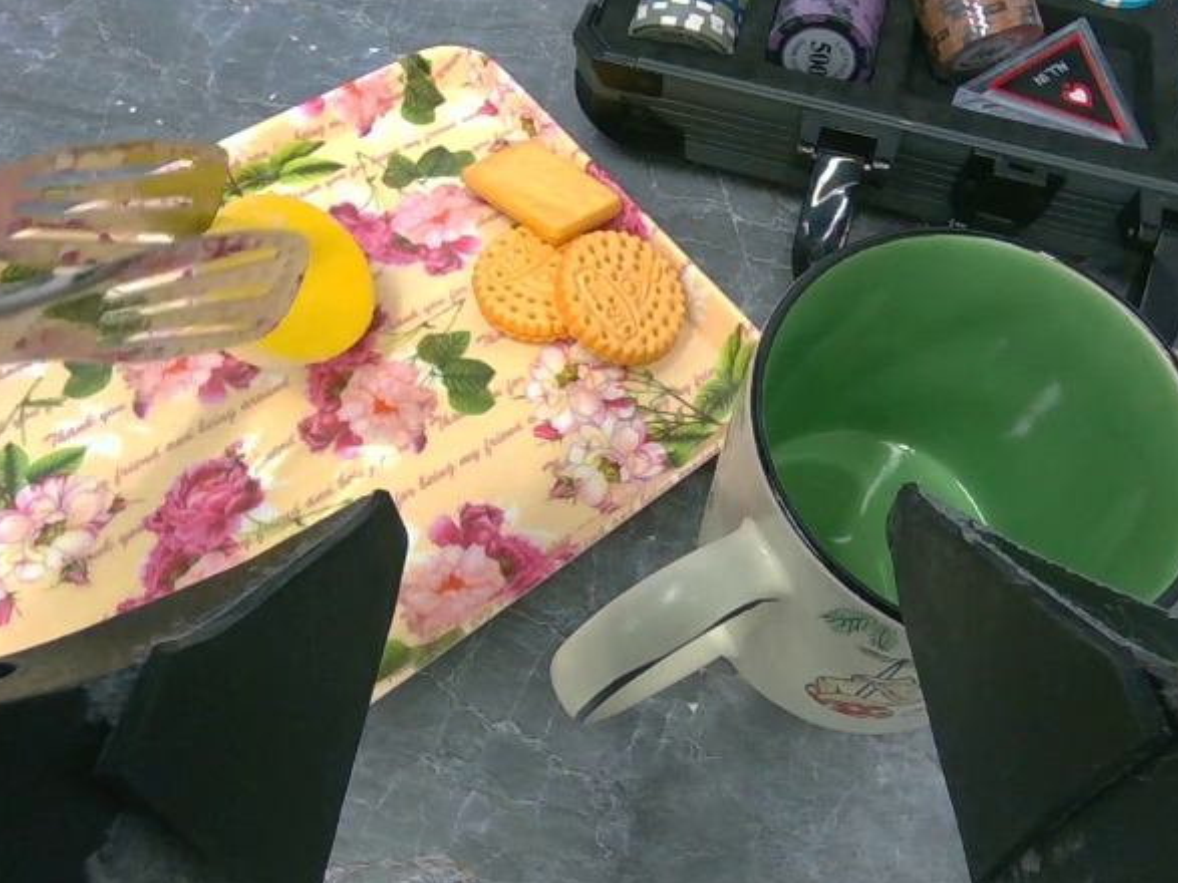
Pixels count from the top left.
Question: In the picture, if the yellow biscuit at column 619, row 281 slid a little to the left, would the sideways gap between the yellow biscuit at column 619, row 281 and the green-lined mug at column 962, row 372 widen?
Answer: yes

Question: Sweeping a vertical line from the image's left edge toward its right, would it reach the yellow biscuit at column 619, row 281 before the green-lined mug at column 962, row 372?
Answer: yes

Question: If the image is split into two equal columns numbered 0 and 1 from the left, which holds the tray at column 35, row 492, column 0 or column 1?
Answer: column 0

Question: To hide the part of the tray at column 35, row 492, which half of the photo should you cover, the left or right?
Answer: left

